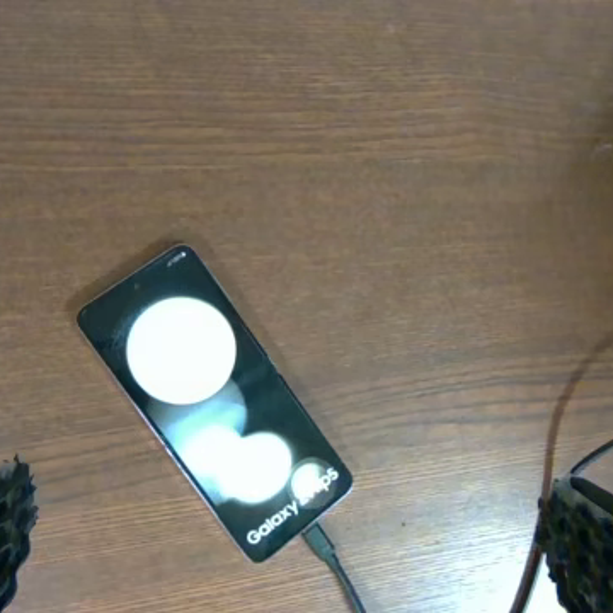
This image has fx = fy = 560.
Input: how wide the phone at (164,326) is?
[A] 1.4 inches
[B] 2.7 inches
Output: [B]
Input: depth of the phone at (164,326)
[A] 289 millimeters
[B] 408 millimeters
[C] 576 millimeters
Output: [A]
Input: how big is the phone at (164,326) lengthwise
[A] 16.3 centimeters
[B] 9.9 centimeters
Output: [A]
